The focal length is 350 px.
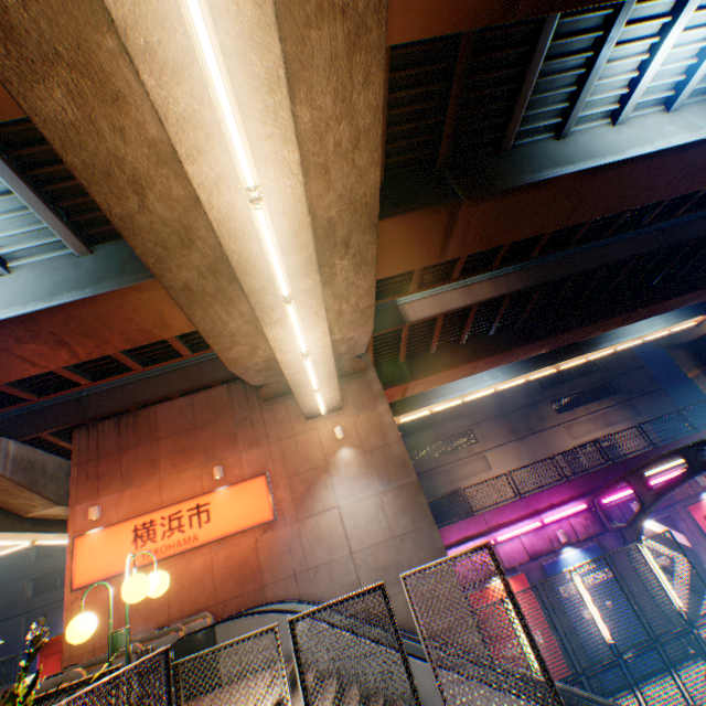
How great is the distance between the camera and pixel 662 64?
352 inches

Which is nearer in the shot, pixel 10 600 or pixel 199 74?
pixel 199 74

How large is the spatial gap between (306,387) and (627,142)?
1120 cm

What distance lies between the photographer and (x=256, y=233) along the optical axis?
567 cm

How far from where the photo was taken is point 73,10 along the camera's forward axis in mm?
3496

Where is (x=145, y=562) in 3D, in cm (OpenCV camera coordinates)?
(-688, 692, 1169)

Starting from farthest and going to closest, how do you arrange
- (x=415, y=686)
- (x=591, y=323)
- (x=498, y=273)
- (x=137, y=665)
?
(x=591, y=323), (x=498, y=273), (x=415, y=686), (x=137, y=665)

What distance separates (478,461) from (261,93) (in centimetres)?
3901

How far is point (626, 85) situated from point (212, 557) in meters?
18.4

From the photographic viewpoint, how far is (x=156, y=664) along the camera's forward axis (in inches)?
145

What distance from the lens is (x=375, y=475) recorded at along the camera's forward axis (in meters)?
12.9

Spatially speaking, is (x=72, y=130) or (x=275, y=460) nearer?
(x=72, y=130)

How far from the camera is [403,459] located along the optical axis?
13.2 metres

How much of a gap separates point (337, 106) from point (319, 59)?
0.62 m

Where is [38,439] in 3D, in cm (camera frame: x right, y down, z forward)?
(-1333, 367, 1495)

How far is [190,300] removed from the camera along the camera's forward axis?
7336 mm

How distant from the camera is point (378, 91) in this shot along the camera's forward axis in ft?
16.5

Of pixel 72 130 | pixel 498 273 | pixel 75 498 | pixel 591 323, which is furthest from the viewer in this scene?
pixel 591 323

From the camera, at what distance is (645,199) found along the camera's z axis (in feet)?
35.8

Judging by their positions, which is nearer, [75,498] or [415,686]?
[415,686]

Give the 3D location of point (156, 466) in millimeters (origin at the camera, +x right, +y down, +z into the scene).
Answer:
(-7430, 4267, 13320)

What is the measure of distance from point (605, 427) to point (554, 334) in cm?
2691

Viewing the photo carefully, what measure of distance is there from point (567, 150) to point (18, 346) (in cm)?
1430
